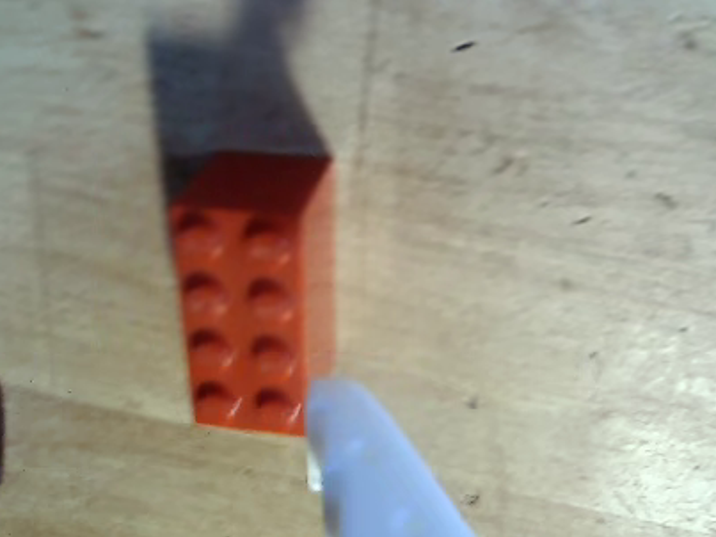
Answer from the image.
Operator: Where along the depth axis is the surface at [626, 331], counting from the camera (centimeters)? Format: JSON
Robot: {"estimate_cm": 14.9}
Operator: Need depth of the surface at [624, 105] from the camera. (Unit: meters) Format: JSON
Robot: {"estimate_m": 0.134}
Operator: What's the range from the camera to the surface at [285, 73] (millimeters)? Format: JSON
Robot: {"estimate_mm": 139}
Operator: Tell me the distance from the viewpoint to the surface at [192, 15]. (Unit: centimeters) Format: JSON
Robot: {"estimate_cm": 13.7}
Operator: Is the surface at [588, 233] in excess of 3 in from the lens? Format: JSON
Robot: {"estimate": true}
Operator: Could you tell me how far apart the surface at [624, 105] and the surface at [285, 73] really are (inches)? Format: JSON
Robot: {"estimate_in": 1.9}
